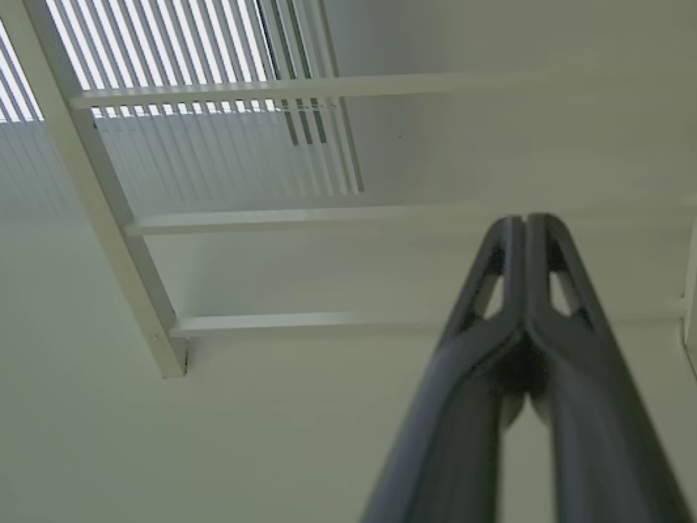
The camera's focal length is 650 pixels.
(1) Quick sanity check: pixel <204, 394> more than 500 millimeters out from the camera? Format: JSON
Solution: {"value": true}
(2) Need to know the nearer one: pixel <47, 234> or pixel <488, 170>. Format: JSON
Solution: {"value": "pixel <488, 170>"}
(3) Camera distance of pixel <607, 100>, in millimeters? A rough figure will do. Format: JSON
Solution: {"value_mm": 916}
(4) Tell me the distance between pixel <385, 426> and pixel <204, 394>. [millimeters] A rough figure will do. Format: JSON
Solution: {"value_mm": 297}
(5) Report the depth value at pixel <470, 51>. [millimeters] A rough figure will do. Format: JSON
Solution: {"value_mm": 950}
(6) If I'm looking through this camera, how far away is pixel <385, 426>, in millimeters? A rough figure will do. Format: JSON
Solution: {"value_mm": 1038}
